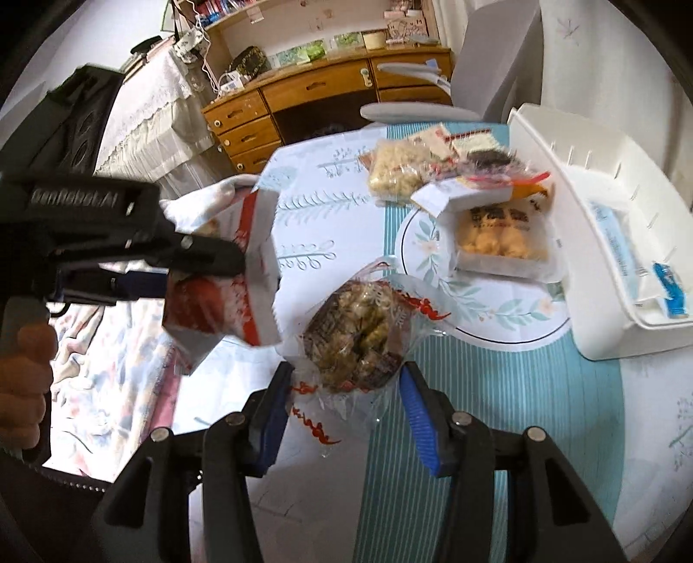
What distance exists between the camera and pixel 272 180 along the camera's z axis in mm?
390

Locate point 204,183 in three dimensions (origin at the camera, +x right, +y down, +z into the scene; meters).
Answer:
(-0.771, -0.618, 1.191)

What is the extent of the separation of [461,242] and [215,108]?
1.323 metres

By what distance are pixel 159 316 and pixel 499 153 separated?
0.633 m

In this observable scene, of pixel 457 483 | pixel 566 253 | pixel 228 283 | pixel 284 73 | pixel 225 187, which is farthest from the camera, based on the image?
pixel 284 73

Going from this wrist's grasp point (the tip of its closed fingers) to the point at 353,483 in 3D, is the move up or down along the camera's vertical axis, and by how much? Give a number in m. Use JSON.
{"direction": "down", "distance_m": 0.097}

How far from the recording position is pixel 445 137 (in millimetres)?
270

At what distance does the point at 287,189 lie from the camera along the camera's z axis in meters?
0.363

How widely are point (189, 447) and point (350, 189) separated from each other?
32.3 cm

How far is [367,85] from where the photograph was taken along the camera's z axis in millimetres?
831

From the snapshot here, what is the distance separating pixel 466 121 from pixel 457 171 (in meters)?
0.276

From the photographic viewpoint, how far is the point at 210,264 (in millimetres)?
99

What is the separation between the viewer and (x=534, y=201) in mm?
187

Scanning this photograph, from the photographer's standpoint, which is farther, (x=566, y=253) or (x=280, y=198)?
(x=280, y=198)

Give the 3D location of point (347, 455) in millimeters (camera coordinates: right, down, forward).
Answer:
(0, 115, 169)

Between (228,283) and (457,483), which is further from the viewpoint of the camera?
(228,283)

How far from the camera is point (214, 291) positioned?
0.348 ft

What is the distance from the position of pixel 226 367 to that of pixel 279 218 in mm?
198

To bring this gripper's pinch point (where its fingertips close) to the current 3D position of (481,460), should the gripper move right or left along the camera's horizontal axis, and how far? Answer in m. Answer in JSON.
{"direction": "right", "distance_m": 0.037}

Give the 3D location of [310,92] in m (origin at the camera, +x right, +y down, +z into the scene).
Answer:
(-0.156, -0.879, 0.879)

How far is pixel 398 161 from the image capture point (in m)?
0.268

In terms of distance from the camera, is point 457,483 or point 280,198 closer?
point 457,483

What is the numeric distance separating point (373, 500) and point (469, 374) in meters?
0.117

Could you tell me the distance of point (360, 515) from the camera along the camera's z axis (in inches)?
5.62

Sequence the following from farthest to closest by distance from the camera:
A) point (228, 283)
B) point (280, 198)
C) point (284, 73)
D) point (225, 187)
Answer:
point (284, 73) → point (225, 187) → point (280, 198) → point (228, 283)

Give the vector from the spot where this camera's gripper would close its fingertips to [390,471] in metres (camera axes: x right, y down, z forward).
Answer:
(0.030, 0.087, 0.028)

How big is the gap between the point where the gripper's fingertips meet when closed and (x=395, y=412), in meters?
0.074
